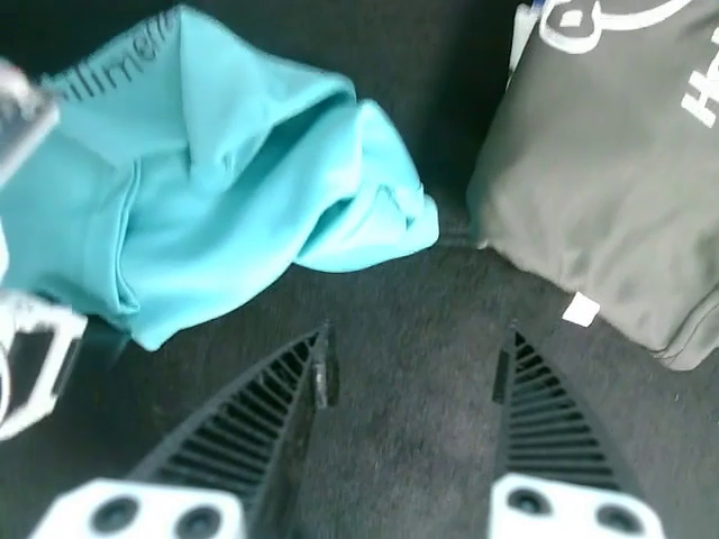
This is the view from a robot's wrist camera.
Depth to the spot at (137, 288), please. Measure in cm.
26.1 centimeters

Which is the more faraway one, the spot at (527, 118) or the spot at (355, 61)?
The spot at (355, 61)

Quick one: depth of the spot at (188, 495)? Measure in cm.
7.5 centimeters

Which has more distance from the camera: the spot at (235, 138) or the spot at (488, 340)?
The spot at (488, 340)

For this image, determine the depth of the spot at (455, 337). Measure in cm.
29.4 centimeters

